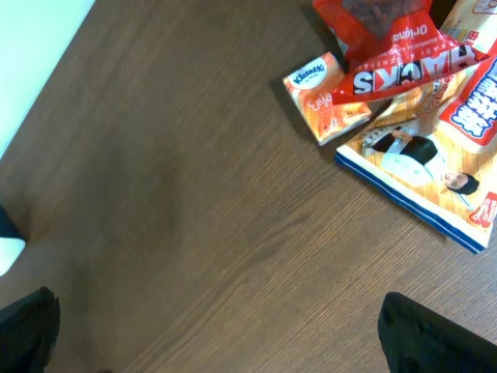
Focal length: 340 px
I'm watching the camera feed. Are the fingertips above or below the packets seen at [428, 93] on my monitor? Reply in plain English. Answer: In the image, the fingertips are below the packets seen at [428, 93].
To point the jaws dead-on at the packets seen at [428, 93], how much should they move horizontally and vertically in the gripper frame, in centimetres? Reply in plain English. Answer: The gripper should go 17.8 cm to the right and 2.4 cm up.
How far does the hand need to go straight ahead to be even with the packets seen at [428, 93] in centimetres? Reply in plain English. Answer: Around 22.1 cm to go.
